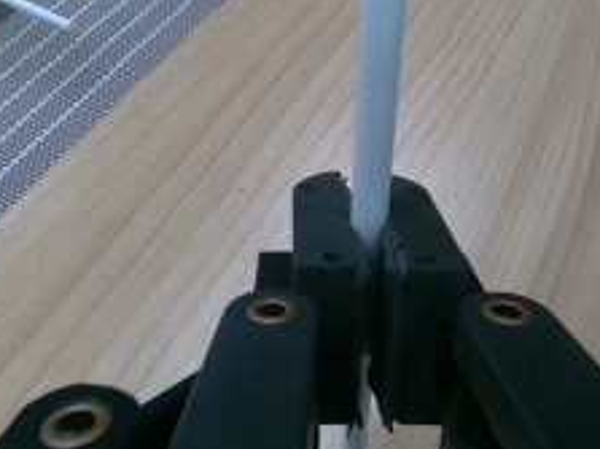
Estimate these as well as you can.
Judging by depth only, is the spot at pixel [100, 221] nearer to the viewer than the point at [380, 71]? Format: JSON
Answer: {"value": false}
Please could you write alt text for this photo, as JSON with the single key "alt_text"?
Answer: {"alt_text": "Black robotic gripper holding a slender pale rod above a wood-grain surface, with a striped grey mat in the corner"}
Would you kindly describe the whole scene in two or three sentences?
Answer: A black gripper with brass-coloured rings at its joints is holding a thin, pale rod upright between its jaws. Below it is a light surface with a wood grain. A grey woven mat with white stripes lies in the upper left corner, with the end of another pale, thin object over it.
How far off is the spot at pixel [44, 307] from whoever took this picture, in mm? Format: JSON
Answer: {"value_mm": 173}
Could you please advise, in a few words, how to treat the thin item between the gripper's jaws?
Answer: Hold it gently but steadily.
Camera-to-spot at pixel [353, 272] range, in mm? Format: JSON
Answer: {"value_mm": 80}
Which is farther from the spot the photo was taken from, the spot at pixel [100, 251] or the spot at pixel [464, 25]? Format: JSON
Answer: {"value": "spot at pixel [464, 25]"}
